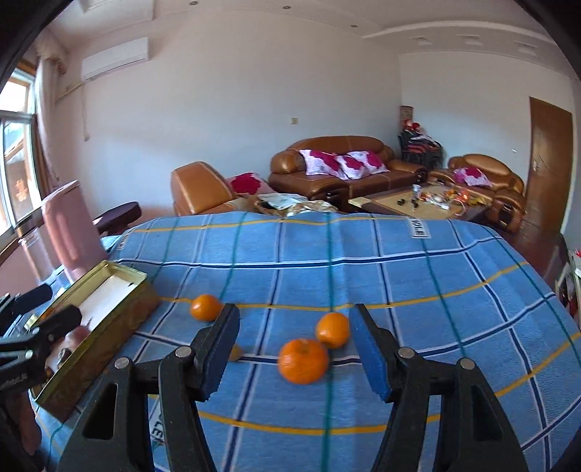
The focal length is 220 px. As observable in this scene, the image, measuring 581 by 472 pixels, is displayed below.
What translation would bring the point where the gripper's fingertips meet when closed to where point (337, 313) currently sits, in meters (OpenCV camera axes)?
(0.046, 0.031, 0.100)

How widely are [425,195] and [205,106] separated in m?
2.366

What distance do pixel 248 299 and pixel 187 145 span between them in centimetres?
240.4

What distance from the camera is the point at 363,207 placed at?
1504 mm

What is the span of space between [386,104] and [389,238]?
4124mm

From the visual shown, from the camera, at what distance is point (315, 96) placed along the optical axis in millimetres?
2509

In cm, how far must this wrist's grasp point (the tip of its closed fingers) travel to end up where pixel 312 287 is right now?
18.1

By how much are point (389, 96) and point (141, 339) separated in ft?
14.916

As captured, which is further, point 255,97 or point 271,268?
point 255,97

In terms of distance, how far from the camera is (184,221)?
417 millimetres

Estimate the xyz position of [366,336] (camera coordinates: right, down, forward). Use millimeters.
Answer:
(33, 40, 93)

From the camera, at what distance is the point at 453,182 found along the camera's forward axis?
2.301 m

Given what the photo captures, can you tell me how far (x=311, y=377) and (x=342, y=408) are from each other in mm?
43

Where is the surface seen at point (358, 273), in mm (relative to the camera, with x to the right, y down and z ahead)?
(93, 33, 308)

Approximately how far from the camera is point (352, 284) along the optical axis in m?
0.298

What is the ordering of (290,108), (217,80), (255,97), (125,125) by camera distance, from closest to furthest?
(125,125) < (217,80) < (255,97) < (290,108)

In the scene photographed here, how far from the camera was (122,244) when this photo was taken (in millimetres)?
411

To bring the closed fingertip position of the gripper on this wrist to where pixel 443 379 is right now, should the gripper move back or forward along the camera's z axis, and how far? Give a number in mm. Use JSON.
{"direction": "back", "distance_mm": 70}

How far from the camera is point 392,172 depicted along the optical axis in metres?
2.693

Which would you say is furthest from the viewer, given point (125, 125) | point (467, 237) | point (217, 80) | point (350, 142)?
point (350, 142)

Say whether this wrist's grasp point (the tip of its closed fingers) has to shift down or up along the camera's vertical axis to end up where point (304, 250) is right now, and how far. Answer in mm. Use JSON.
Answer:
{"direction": "up", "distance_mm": 36}

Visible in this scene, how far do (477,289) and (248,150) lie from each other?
2.655 metres

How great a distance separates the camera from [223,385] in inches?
7.41

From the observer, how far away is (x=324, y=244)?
341mm

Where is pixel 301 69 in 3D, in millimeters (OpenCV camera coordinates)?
(106, -2388, 2242)

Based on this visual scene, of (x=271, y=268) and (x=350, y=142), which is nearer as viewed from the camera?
(x=271, y=268)

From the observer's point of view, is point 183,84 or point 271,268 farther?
point 183,84
